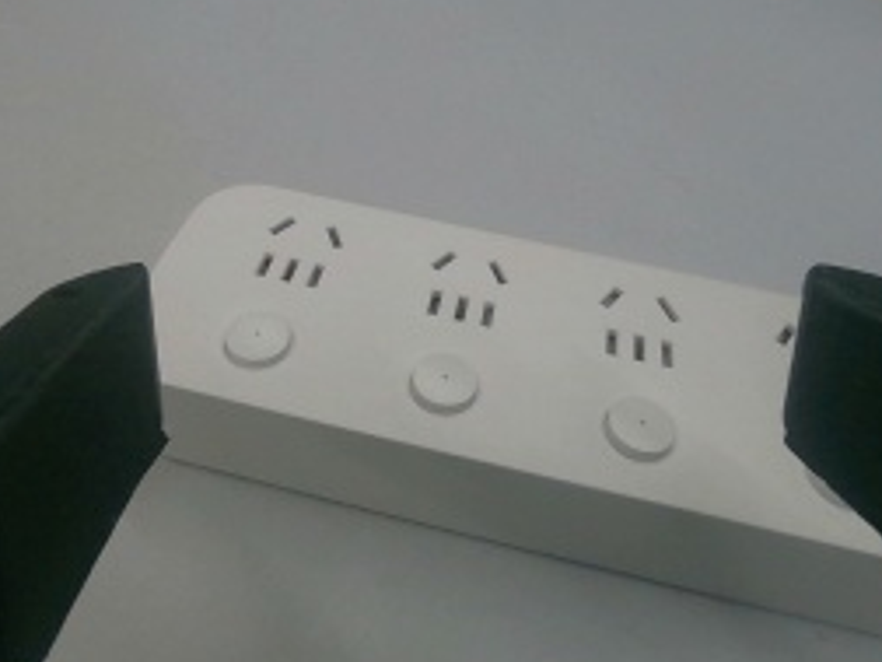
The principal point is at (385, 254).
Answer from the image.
Using the camera axes x right, y down, z forward, what are the x, y, z coordinates of the round button in millimetres?
(12, 27, 161)
Determine the 3D coordinates of the strip in the camera frame, defined as x right, y down, z forward, and express them in millimetres.
(29, 33, 160)
